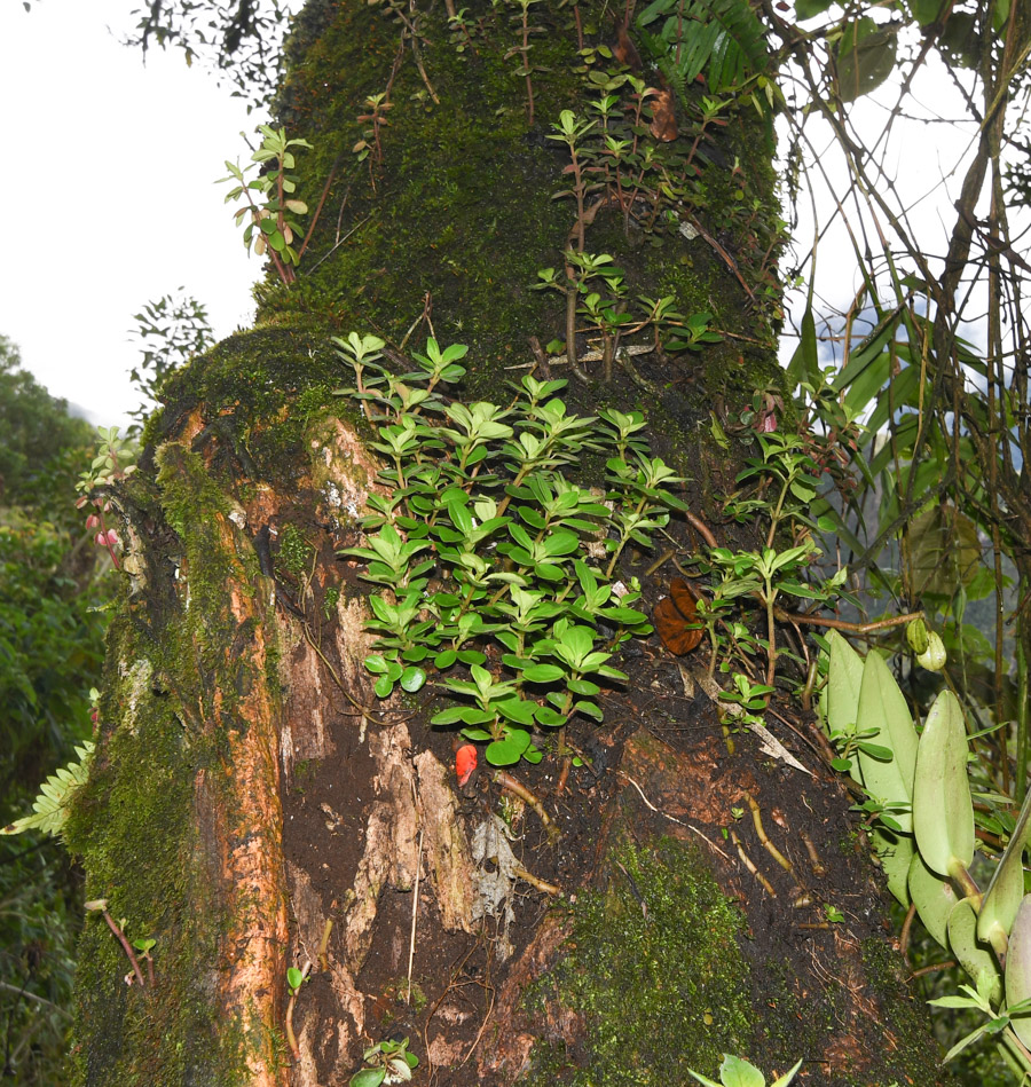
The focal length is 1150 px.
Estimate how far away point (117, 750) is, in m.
0.73
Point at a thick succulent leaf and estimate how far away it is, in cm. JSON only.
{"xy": [943, 789], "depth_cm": 68.3}
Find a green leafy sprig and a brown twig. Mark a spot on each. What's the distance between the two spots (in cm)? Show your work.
Green leafy sprig: pixel (501, 546), depth ≈ 71.1 cm
Brown twig: pixel (764, 836), depth ≈ 67.8 cm
Gap across the image ≈ 23.1 cm
Depth gap = 71.1 - 67.8 = 3.3 cm
Total distance = sqrt(gap across the image^2 + depth gap^2) = sqrt(23.1^2 + 3.3^2) = 23.3 cm
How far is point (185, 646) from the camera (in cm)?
70.8
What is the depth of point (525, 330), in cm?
85.5
